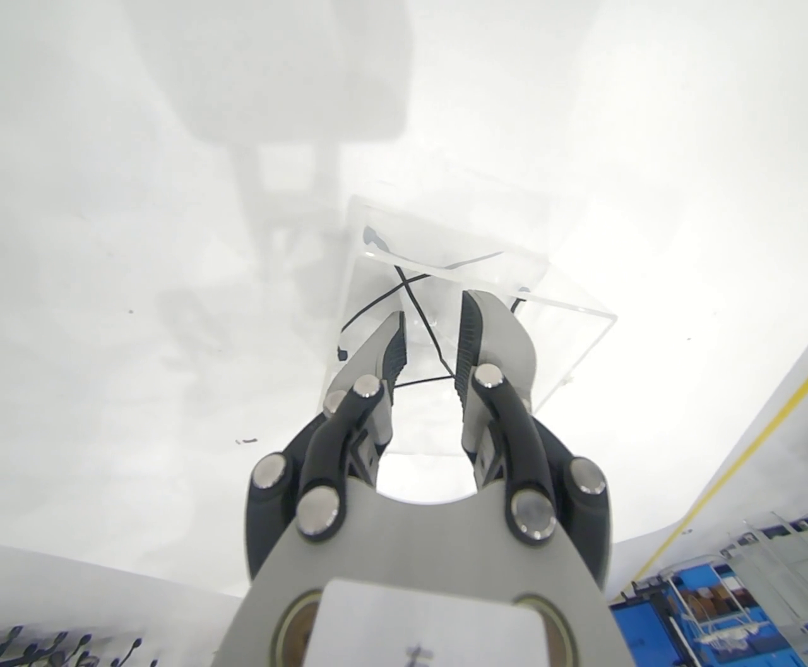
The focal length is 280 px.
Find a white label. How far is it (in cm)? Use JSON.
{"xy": [366, 624], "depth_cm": 4.3}
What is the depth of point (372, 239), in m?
0.12
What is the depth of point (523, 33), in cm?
8.6
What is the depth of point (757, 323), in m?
0.18
